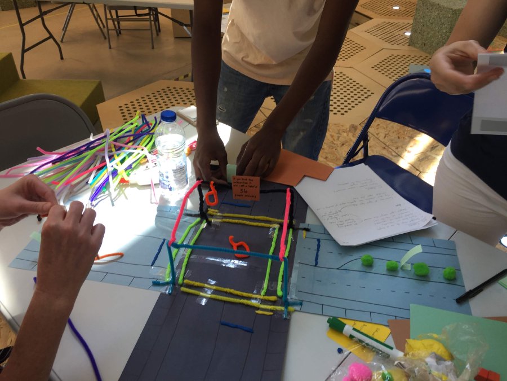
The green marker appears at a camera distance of 75.5 centimeters.
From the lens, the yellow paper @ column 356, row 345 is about 76.2 centimeters away.
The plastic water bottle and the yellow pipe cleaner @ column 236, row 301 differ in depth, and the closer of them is the yellow pipe cleaner.
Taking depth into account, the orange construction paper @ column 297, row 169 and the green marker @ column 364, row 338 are 41.8 centimeters apart.
